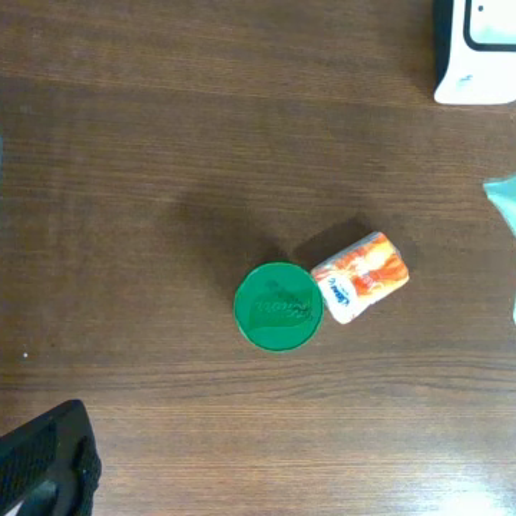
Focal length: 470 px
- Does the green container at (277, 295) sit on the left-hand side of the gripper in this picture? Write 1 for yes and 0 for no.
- 1
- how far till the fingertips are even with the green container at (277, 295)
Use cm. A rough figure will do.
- Around 22 centimetres
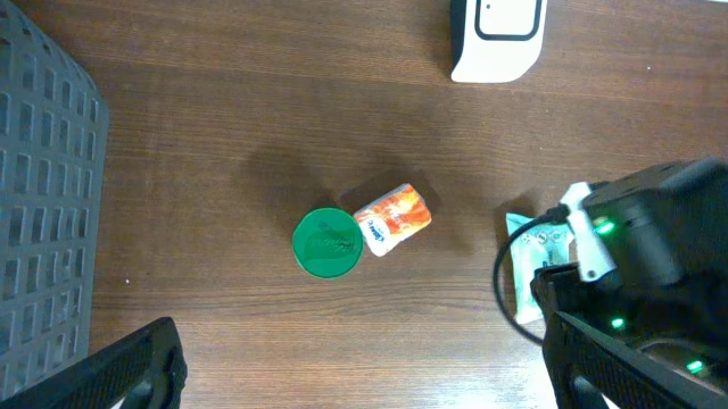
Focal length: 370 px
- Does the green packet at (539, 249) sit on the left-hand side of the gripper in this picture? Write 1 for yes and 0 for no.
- 0
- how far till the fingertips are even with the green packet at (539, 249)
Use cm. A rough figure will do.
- Around 28 centimetres
